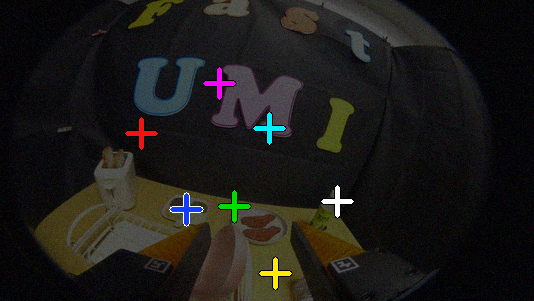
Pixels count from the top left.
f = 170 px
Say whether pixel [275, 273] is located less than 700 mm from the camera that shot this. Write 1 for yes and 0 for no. 1
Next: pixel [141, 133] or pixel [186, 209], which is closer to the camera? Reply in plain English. Measured from the camera, the closer of pixel [141, 133] and pixel [186, 209] is pixel [186, 209].
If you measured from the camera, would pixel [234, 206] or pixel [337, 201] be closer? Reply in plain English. Comparing pixel [234, 206] and pixel [337, 201], the smaller distance from the camera belongs to pixel [234, 206].
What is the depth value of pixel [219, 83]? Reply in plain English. Relative to the camera, pixel [219, 83] sits at a depth of 584 mm.
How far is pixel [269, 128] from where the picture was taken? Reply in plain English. The distance between the lens and pixel [269, 128] is 678 mm.
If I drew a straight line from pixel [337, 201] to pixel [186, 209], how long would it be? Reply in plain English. The actual distance between pixel [337, 201] and pixel [186, 209] is close to 833 mm.
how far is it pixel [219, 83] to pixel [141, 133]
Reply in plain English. A straight line from pixel [219, 83] to pixel [141, 133] would be 415 mm long.
